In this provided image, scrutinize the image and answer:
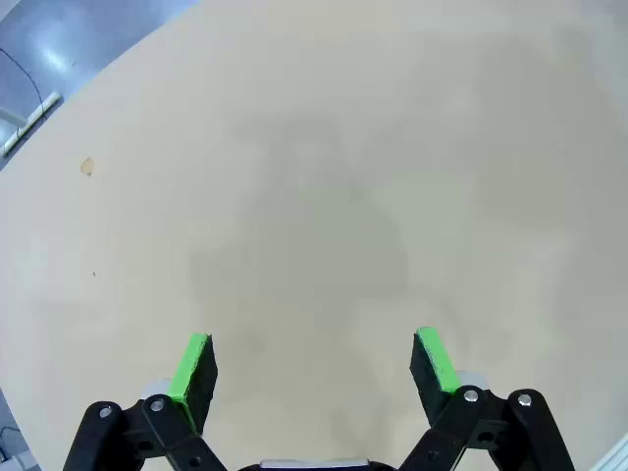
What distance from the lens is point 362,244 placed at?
25.5cm

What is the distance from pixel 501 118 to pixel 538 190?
66 mm

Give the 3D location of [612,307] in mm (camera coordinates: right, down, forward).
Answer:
(257, 55, 223)

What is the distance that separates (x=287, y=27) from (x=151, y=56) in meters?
0.140

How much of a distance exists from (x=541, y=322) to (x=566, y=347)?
3.6 centimetres

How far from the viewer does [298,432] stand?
24.3 centimetres

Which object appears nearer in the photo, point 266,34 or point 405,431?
point 405,431

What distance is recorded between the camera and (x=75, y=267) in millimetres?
282

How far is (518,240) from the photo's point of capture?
24.1 centimetres

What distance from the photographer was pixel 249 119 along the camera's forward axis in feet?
0.909

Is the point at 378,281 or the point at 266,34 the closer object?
the point at 378,281

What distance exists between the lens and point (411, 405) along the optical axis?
9.31 inches

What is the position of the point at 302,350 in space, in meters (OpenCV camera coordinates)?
(-0.007, 0.078, 0.251)

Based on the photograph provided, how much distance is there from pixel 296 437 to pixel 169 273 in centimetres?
16.2

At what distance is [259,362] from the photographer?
253mm

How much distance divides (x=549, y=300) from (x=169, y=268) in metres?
0.303

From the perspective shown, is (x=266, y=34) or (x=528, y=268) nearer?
(x=528, y=268)

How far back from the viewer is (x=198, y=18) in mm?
300

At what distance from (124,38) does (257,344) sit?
1786 millimetres

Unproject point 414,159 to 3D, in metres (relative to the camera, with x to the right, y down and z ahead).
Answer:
(0.078, -0.063, 0.258)

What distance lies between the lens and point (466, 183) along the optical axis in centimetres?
25.1
